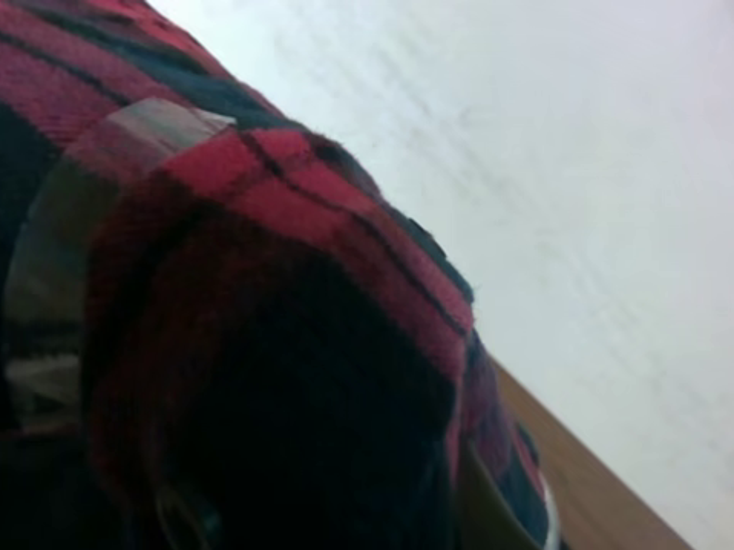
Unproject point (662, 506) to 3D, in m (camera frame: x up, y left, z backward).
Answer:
(-0.322, -0.411, -0.677)

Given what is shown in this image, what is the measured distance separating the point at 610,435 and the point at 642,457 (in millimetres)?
58

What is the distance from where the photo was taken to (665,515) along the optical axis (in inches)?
27.06

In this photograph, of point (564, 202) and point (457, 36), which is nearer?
point (457, 36)

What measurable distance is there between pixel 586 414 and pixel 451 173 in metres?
0.36

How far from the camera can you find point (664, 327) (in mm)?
494

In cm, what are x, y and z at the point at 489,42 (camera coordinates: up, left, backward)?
(17.8, -9.4, -37.8)

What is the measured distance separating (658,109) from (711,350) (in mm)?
269

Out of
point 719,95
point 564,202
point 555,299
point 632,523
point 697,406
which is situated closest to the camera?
point 719,95

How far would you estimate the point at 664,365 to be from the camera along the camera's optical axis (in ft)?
1.72

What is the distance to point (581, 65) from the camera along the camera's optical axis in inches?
14.57

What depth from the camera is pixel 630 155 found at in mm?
401

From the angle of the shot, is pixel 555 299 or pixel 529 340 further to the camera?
pixel 529 340

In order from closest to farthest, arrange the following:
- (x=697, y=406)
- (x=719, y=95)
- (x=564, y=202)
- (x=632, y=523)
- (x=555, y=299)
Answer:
1. (x=719, y=95)
2. (x=564, y=202)
3. (x=555, y=299)
4. (x=697, y=406)
5. (x=632, y=523)

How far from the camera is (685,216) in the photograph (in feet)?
1.38

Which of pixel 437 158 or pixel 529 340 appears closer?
pixel 437 158

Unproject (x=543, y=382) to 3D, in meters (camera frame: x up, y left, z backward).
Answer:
(-0.128, -0.210, -0.589)

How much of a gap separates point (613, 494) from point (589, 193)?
0.42 meters

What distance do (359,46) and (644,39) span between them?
0.697 ft

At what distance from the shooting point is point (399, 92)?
42.1 centimetres

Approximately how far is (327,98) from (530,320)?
31.0 centimetres

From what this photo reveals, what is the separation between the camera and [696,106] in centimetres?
36.6

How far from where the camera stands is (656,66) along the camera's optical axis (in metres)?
0.36
